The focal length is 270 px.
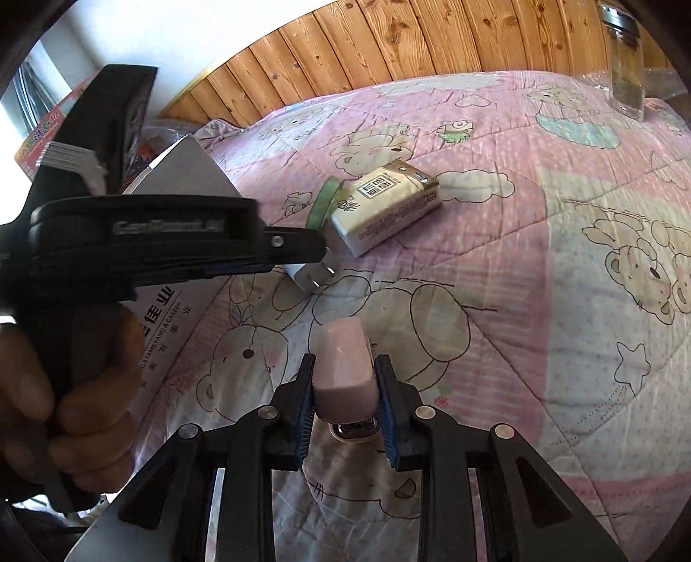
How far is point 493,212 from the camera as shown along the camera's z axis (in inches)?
6.02

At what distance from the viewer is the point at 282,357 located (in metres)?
0.159

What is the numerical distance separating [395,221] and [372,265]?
3.3 centimetres

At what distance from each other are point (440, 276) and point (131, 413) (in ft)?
0.917

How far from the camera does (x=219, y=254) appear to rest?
0.075 meters

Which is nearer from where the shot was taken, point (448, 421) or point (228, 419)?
point (448, 421)

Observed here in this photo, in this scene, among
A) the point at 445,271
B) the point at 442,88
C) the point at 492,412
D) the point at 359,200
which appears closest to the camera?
the point at 492,412

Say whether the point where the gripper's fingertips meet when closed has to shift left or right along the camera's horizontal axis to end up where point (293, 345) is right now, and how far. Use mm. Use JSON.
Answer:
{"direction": "left", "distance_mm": 33}

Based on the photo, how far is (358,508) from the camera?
95 mm

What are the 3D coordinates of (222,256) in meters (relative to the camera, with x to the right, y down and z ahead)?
(-0.038, -0.012, 0.076)

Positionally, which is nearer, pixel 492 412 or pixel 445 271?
pixel 492 412

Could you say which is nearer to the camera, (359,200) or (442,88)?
(359,200)

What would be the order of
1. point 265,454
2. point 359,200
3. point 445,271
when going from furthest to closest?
point 359,200 > point 445,271 > point 265,454

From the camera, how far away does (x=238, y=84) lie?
0.481 m

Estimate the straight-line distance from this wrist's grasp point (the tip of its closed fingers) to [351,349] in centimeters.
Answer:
1.5

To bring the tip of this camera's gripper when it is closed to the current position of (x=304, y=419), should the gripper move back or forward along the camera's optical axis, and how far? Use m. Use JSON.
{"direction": "back", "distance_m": 0.049}

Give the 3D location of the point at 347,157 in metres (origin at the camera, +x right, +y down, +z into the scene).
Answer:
(0.002, -0.148, 0.264)

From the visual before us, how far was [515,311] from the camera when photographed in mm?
116

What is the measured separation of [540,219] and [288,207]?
0.223m

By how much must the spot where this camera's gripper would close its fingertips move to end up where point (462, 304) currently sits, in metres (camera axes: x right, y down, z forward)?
(0.061, -0.031, 0.002)

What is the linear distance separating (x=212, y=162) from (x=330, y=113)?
30.3cm

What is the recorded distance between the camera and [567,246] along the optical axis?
0.384ft

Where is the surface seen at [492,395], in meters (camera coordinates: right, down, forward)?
(0.067, 0.046, 0.101)

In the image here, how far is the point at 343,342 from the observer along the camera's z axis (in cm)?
12.3

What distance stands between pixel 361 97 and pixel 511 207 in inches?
15.06

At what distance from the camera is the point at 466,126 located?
219mm

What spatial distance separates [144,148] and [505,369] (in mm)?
1104
